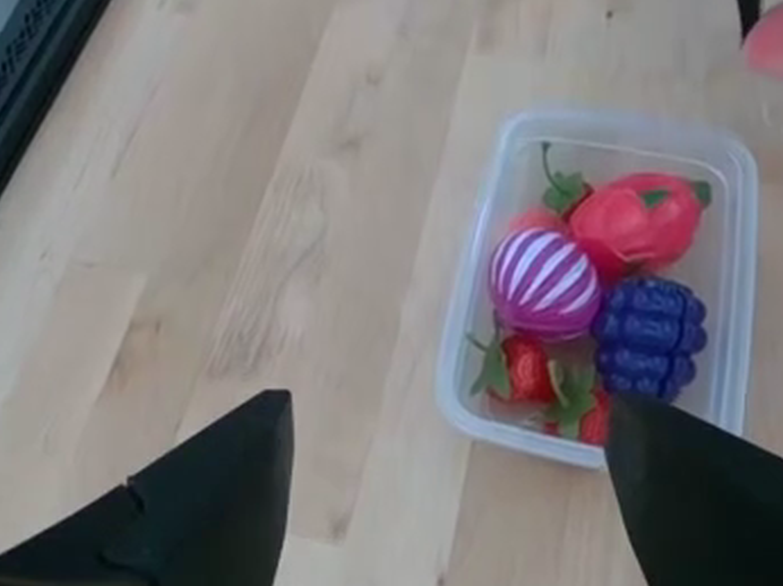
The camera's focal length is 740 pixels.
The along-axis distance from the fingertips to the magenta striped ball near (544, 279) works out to 21.1 cm.
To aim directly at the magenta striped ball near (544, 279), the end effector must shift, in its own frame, down.
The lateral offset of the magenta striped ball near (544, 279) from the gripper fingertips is 5.8 cm right.
